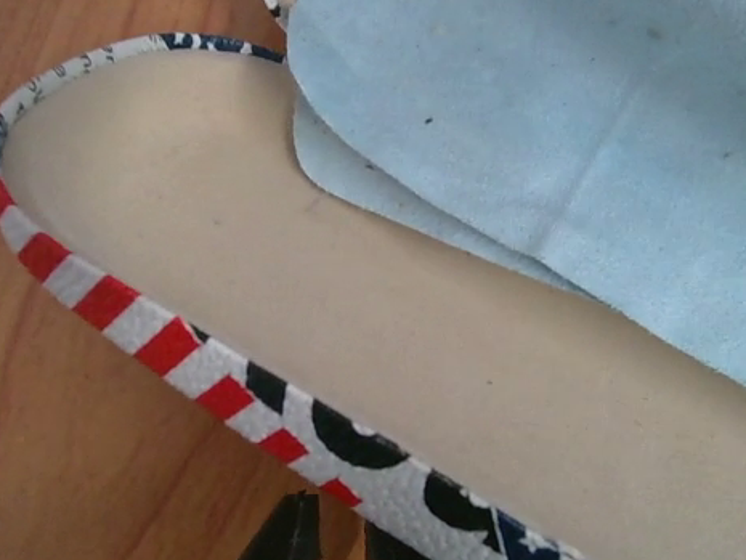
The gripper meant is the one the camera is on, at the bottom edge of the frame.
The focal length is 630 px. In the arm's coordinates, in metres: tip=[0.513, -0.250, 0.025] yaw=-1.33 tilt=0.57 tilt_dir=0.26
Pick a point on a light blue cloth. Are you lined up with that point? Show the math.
Light blue cloth: pixel (615, 93)
Where the gripper would land: (343, 520)
Gap right in the picture ≈ 0.043 m
Gap up in the picture ≈ 0.067 m
Picture right, in the arm's axes = (cos(yaw), sin(yaw)) = (cos(-1.33), sin(-1.33)) = (0.238, -0.971)
Picture up, in the arm's axes = (-sin(yaw), cos(yaw)) = (0.971, 0.238)
Move = gap right × picture right + gap up × picture up = 0.043 × (0.238, -0.971) + 0.067 × (0.971, 0.238) = (0.075, -0.026) m
Target = tip + move = (0.513, -0.250) + (0.075, -0.026) = (0.588, -0.276) m
Distance to move = √(0.075² + (-0.026)²) = 0.079 m
Lined up (within 0.02 m)? 0.079 ≥ 0.02, so no
